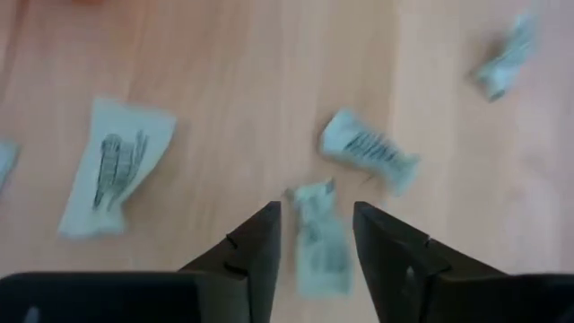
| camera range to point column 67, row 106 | 12.9 cm |
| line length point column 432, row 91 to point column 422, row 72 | 1.4 cm |
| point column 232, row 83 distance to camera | 14.9 cm |
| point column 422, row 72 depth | 18.2 cm |
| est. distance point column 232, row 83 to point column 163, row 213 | 7.2 cm |
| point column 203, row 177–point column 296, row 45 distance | 8.8 cm |
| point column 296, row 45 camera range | 16.1 cm |
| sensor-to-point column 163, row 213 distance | 13.5 cm |
